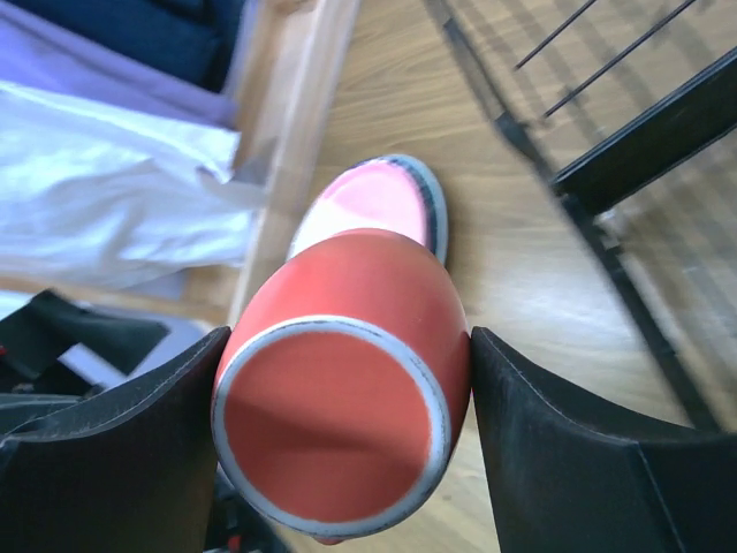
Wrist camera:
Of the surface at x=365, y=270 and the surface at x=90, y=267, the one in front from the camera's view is the surface at x=365, y=270.
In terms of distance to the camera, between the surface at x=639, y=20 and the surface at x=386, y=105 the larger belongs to the surface at x=386, y=105.
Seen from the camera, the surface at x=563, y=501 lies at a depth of 7.3 cm.
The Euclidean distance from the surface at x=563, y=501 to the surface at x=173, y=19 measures 62.0 cm.
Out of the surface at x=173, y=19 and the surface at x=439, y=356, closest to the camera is the surface at x=439, y=356.
